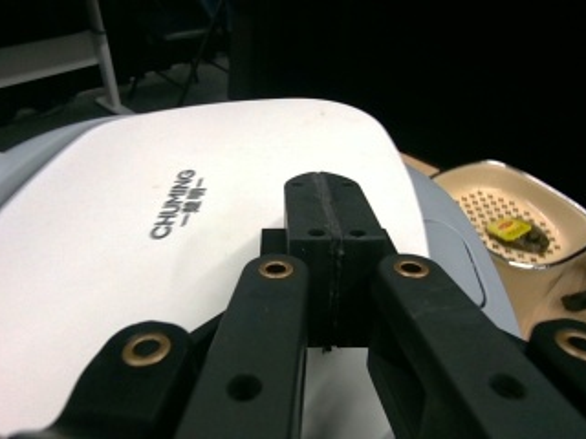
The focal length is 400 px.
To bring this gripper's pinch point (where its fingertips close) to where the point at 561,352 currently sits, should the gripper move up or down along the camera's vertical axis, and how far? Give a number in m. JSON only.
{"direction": "down", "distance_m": 0.017}

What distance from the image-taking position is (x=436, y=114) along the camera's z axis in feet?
4.15

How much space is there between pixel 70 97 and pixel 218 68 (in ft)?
2.71

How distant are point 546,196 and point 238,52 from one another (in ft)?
4.78

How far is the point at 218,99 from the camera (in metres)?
2.19

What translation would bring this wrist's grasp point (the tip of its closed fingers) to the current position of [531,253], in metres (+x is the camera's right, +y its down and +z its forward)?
(0.213, 0.030, 0.258)

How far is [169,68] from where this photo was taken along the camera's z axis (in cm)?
231.1

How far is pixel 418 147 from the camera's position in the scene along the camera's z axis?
1.36m

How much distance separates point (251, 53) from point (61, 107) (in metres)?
1.14

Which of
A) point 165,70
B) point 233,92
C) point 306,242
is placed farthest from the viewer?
point 165,70

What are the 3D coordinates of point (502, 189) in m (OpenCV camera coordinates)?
(0.229, -0.033, 0.434)

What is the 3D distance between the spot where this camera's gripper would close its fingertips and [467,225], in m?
0.08

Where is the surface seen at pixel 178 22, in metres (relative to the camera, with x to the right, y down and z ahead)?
(-0.536, -0.923, 1.851)

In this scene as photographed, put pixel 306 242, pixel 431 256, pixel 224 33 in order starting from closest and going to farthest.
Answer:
1. pixel 306 242
2. pixel 431 256
3. pixel 224 33

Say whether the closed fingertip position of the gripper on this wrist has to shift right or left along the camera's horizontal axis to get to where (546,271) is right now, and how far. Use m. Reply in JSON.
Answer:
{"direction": "right", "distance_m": 0.200}

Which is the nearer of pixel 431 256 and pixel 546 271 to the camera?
pixel 431 256

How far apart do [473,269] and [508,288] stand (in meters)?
0.24

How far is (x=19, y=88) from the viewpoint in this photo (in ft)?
6.09

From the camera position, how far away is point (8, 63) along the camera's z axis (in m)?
1.62

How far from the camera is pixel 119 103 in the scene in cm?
202.4

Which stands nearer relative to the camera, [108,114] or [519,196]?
[519,196]

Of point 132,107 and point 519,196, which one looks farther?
point 132,107

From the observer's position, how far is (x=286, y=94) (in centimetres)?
169.0

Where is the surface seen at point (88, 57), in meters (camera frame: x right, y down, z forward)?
(-0.950, -0.755, 1.834)

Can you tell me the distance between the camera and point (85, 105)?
2.06m

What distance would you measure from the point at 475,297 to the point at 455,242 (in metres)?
0.03

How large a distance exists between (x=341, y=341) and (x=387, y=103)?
1.41 metres
